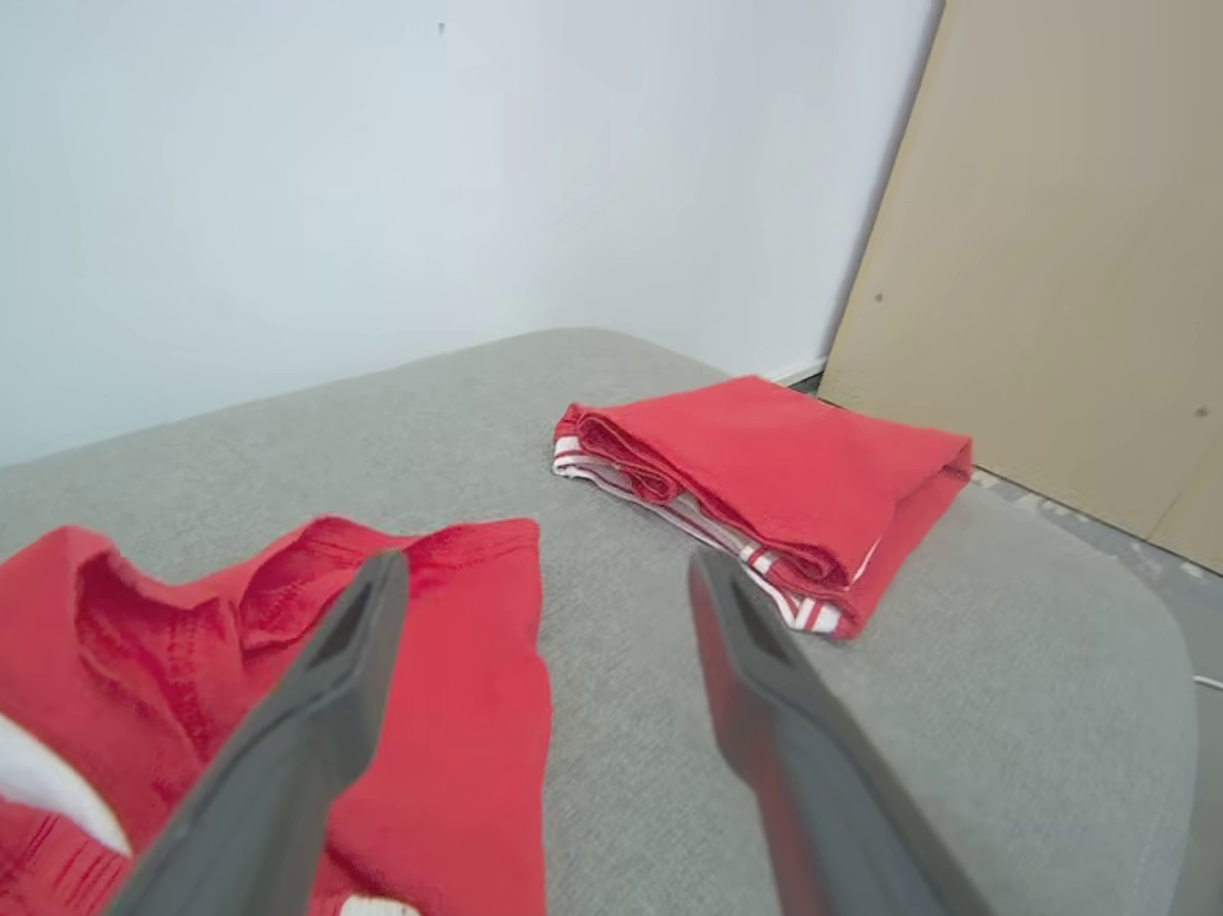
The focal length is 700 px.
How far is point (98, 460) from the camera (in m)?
0.34
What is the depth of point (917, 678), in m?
0.29
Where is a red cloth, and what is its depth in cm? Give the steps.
Position in the image: (812, 488)
Edges: (555, 441), (917, 542)
Size in the image = √((917 − 555)² + (542 − 441)²) = 376 px
True size ≈ 19.7 cm
Depth = focal length × true size / size in the image = 700 × 19.7 / 376 = 36.7 cm
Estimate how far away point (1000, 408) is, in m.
1.16
